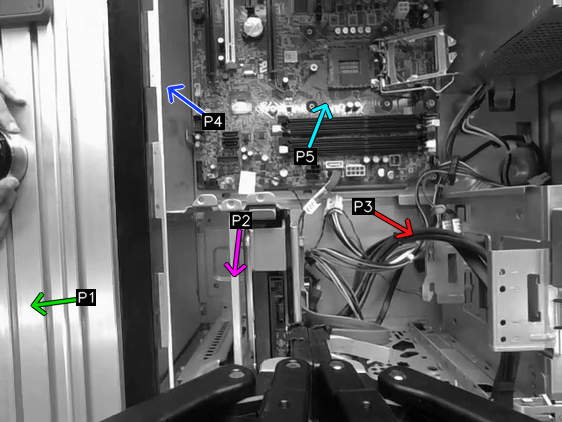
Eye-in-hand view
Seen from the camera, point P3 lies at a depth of 0.31 meters.
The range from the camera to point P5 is 0.35 meters.
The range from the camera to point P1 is 0.38 meters.
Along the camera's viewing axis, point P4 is 0.30 meters out.
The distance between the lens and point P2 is 0.22 meters.
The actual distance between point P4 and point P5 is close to 0.15 meters.
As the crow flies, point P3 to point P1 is 0.41 meters.
